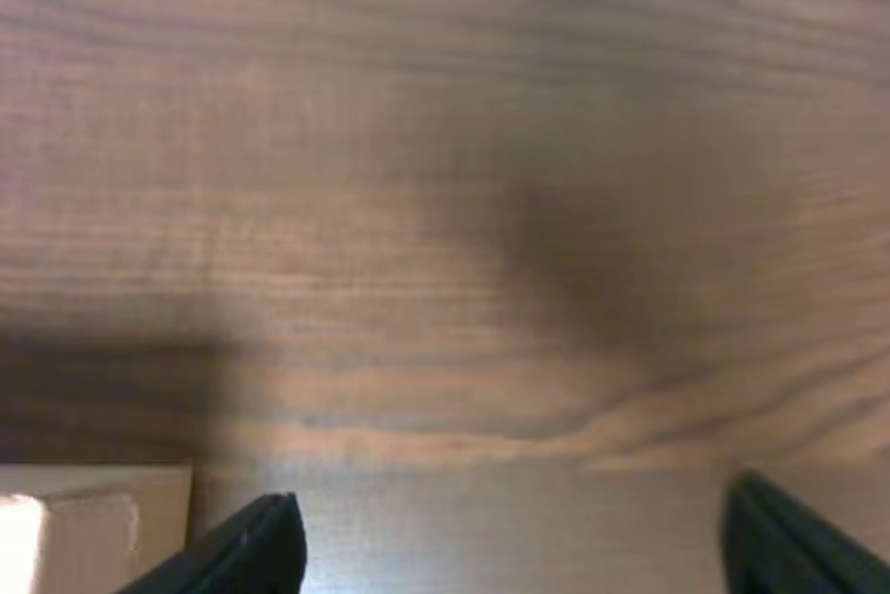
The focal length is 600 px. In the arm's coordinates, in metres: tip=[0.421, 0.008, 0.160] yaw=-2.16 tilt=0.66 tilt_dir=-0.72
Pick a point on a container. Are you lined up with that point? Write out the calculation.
Container: at (8, 554)
Going straight down, the gripper lands at: (458, 487)
Offset right in the picture ≈ -0.116 m
Offset up in the picture ≈ -0.013 m
Picture right, in the arm's axes = (cos(yaw), sin(yaw)) = (cos(-2.16), sin(-2.16)) = (-0.556, -0.831)
Picture up, in the arm's axes = (-sin(yaw), cos(yaw)) = (0.831, -0.556)
Move = offset right × picture right + offset up × picture up = -0.116 × (-0.556, -0.831) + (-0.013) × (0.831, -0.556) = (0.054, 0.104) m
Goal = tip + move = (0.421, 0.008) + (0.054, 0.104) = (0.475, 0.112) m
Distance to move = √(0.054² + 0.104²) = 0.117 m
Lined up (within 0.02 m)? 0.117 ≥ 0.02, so no
